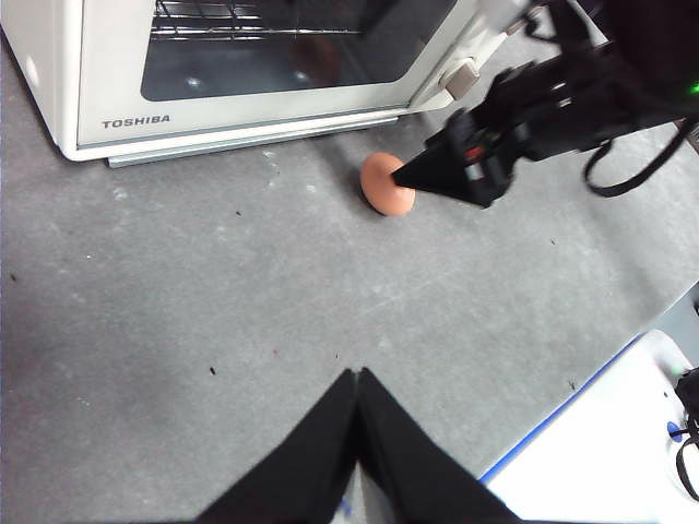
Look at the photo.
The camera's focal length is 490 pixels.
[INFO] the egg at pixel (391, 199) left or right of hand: Right.
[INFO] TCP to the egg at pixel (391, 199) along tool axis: 314 mm.
